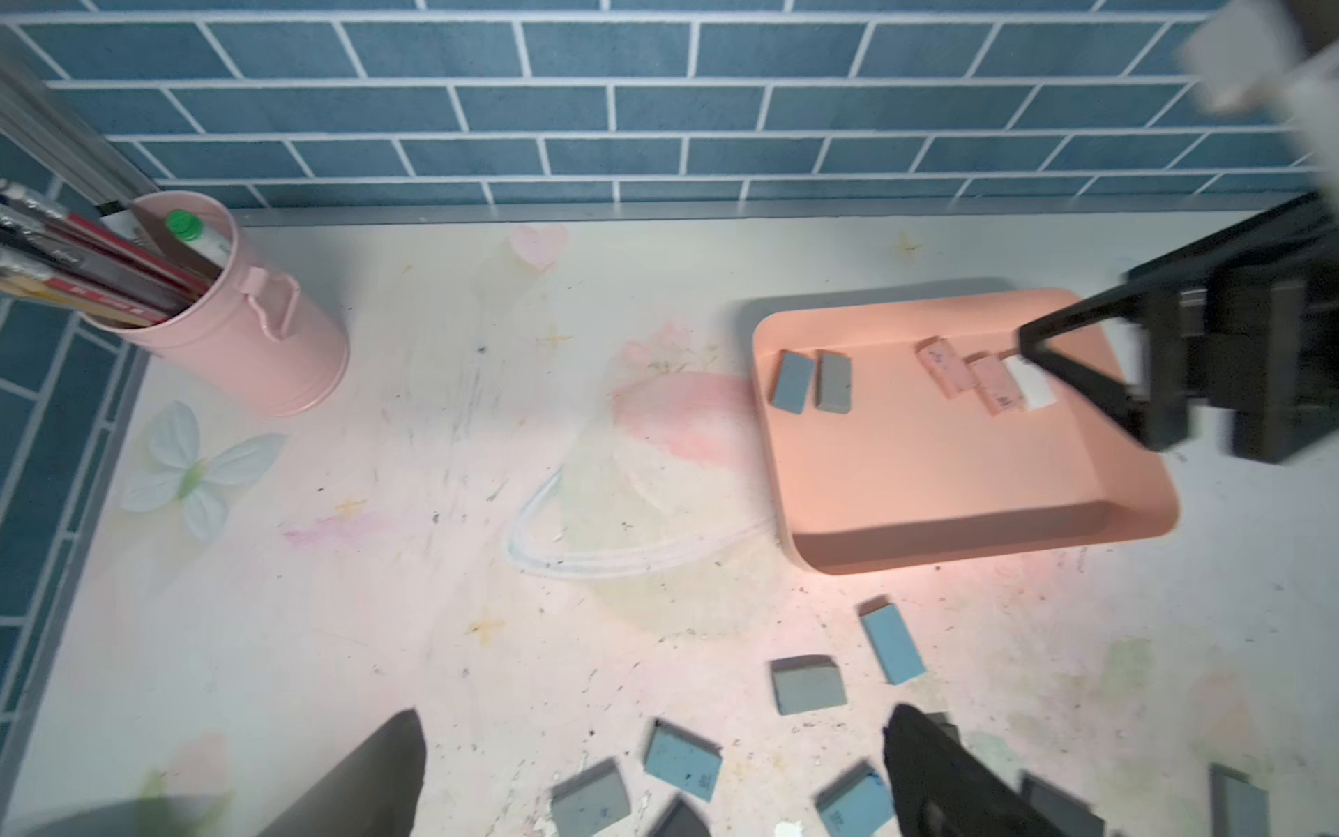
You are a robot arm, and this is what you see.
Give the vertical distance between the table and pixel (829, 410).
0 mm
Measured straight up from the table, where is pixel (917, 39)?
115 mm
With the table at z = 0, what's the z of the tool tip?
239 mm
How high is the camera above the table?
346 mm
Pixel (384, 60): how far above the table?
101 mm
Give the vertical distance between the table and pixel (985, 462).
0 mm
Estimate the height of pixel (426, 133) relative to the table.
47 mm
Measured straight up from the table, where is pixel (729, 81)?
87 mm
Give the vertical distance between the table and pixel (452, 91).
79 mm
